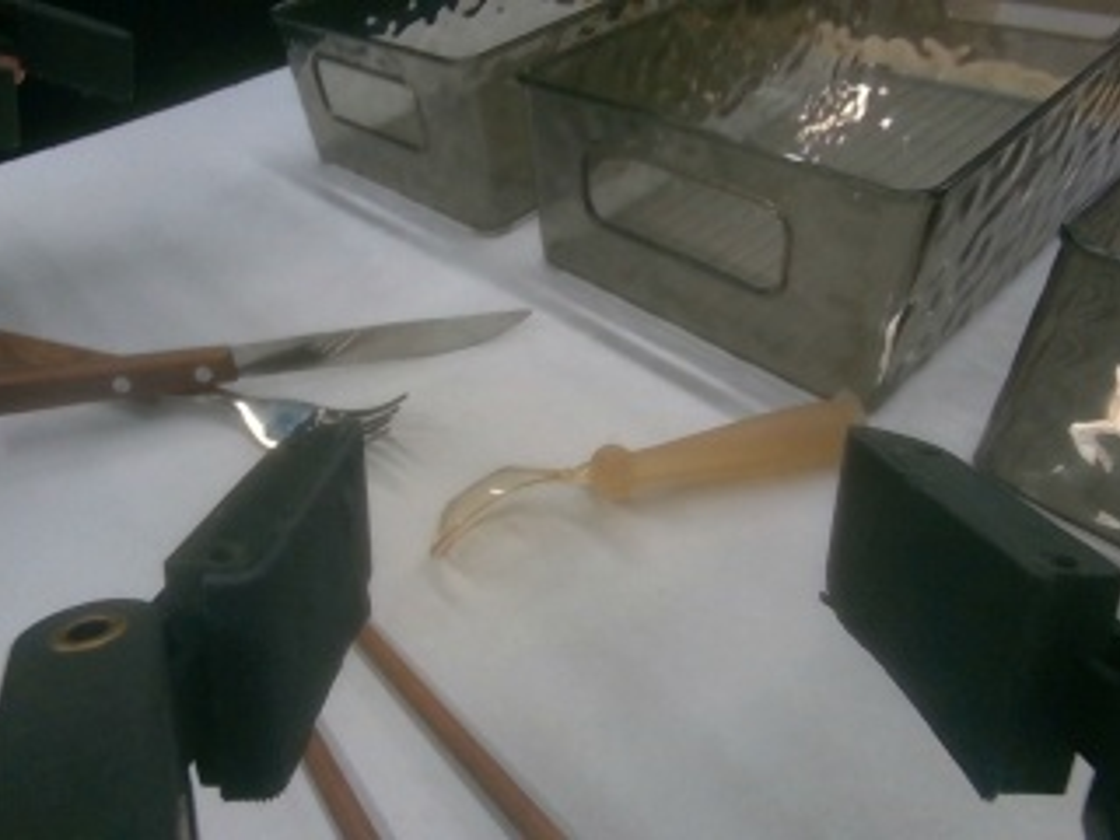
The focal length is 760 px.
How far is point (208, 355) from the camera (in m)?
0.260
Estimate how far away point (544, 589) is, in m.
0.204
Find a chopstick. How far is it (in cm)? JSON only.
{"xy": [474, 757], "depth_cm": 17.2}
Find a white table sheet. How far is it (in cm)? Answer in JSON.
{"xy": [621, 635], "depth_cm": 19.2}
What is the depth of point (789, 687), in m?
0.177
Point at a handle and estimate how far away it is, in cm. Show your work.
Position in the image: (785, 442)
Endpoints: (589, 484), (849, 427)
Span in pixels = sqrt((849 - 589)^2 + (484 - 427)^2) = 266 px
True span: about 7.6 cm
Depth = focal length * true span / span in pixels = 760 * 7.6 / 266 = 21.7 cm
